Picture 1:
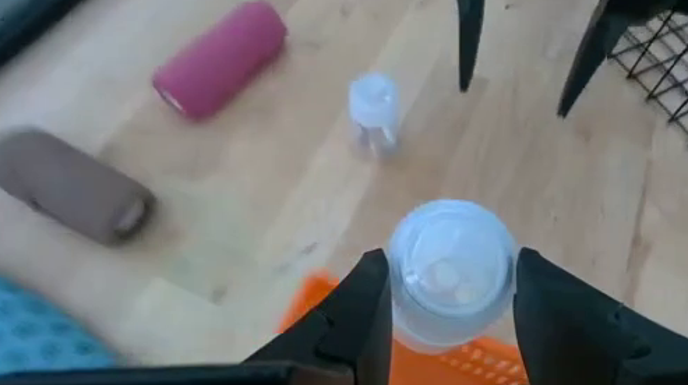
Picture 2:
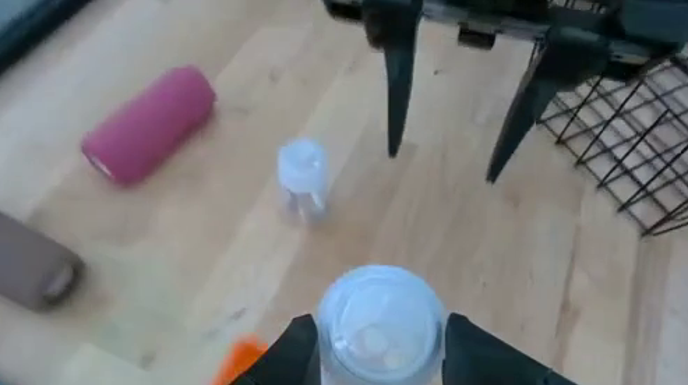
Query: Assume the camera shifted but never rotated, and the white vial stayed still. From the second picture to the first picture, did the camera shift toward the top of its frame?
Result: No.
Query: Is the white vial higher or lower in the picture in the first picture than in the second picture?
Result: Higher.
